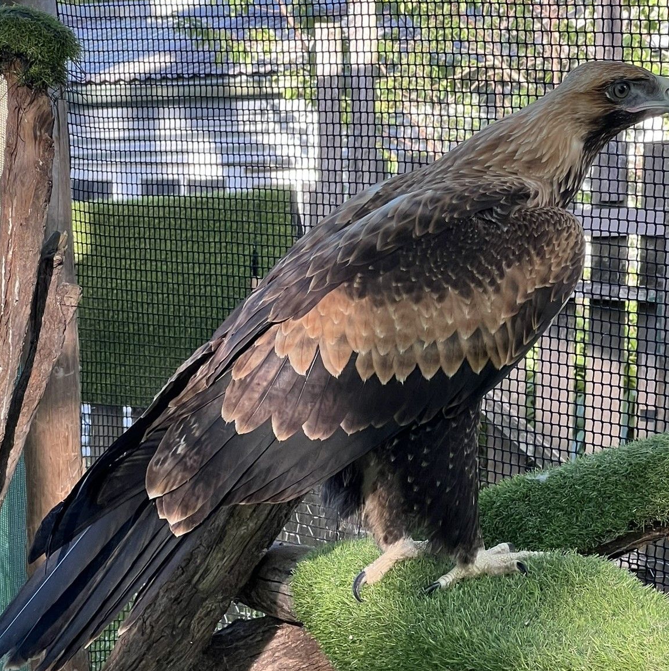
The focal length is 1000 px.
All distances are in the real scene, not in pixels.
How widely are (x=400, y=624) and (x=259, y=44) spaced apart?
4.05 meters

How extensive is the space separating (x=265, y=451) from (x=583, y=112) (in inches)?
50.6

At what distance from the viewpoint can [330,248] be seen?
7.41ft

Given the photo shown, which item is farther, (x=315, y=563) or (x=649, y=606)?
(x=315, y=563)

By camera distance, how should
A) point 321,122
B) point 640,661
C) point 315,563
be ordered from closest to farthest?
point 640,661, point 315,563, point 321,122

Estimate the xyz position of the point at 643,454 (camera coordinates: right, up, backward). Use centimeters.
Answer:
(81, -31, -261)

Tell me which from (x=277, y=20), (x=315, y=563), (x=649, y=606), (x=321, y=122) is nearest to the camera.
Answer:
(x=649, y=606)

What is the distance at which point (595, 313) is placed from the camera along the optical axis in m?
4.64

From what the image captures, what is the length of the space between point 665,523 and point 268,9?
4.02 m

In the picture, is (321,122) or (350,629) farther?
(321,122)

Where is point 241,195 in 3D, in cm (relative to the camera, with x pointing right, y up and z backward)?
(-42, 64, -461)

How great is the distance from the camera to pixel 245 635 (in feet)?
8.30

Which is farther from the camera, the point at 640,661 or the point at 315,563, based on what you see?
the point at 315,563

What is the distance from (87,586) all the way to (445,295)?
956 mm

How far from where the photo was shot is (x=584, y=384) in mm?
4110

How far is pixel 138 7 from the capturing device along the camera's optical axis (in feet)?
14.9

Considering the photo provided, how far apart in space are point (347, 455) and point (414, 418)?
19 cm

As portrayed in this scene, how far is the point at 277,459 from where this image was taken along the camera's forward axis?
6.66ft

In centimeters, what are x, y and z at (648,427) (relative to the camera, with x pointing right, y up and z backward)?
(144, -42, -456)

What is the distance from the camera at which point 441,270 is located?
2.20 meters

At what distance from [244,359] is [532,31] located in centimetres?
235

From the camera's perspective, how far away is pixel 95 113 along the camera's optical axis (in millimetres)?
4448

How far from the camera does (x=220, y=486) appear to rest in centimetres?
196
